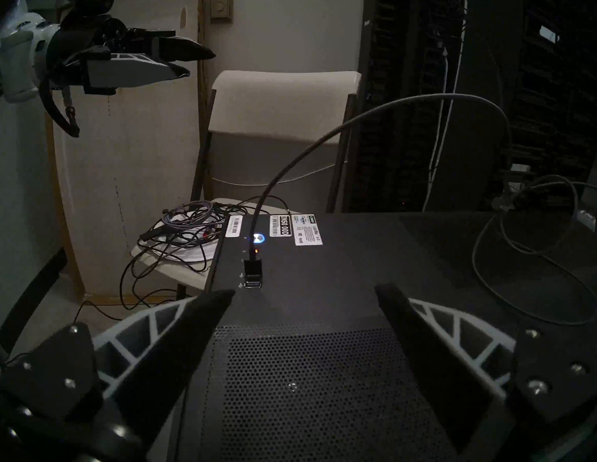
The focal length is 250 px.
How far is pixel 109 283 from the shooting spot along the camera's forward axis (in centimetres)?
101.5

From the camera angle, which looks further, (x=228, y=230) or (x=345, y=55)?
(x=345, y=55)

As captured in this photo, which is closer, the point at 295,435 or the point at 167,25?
the point at 295,435

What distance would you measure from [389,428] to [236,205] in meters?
0.76

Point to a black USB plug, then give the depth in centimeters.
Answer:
(253,269), 22.7 centimeters

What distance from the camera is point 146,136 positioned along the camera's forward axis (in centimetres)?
84.3

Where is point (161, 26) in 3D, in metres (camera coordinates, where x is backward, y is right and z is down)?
(-0.719, -0.474, -0.705)

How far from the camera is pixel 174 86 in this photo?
800 mm

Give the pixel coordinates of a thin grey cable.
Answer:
(370, 112)

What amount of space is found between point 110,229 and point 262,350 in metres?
1.06

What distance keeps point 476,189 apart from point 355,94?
418mm

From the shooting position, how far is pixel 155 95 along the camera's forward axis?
31.55 inches

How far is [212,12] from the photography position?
77.5 cm

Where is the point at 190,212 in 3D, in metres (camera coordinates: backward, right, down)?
(-0.738, -0.324, -0.056)

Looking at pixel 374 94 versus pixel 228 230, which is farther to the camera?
pixel 374 94

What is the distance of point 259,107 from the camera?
77.5cm

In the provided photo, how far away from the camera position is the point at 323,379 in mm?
152

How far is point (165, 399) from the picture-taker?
71mm

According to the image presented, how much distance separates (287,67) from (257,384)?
107.0 centimetres
